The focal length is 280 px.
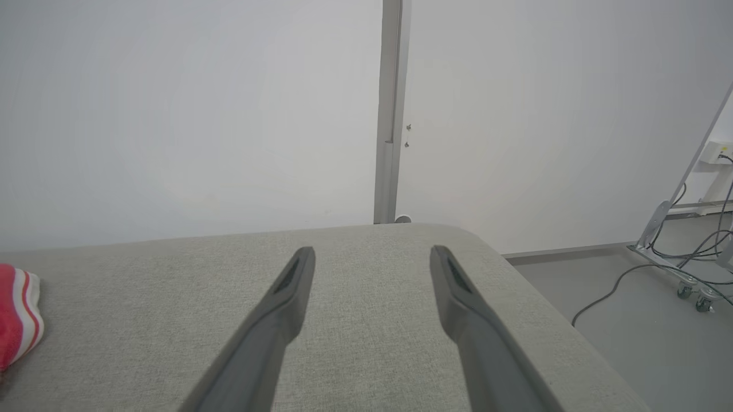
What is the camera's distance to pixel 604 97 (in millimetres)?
687

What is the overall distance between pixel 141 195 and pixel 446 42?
2.166 feet

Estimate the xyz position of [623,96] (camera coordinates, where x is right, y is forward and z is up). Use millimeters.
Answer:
(662, 697, 279)

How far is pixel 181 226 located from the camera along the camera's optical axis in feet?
1.86

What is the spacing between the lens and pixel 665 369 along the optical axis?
0.61m

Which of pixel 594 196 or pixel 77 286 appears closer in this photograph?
pixel 77 286

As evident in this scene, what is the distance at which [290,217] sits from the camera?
24.36 inches

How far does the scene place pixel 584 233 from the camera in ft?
2.92

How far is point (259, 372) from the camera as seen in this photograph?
62 mm

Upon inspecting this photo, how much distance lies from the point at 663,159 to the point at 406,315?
105.8 cm

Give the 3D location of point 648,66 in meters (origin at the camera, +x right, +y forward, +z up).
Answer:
(0.716, 0.675, 0.352)

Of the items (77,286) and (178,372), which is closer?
(178,372)

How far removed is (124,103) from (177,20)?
0.16 m

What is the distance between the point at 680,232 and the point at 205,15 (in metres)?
1.64

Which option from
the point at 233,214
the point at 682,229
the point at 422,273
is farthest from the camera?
the point at 682,229

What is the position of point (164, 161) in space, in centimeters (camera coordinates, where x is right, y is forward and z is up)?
(-36.8, 50.5, 7.9)

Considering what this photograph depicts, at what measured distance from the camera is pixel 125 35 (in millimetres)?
407

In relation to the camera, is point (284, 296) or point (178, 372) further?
point (178, 372)

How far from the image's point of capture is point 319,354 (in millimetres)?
240

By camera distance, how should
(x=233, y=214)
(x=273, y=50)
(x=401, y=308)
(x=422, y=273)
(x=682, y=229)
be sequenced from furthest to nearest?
1. (x=682, y=229)
2. (x=233, y=214)
3. (x=273, y=50)
4. (x=422, y=273)
5. (x=401, y=308)

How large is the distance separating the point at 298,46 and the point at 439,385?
51.3 centimetres

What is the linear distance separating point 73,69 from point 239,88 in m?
0.24

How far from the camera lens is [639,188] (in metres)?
0.86
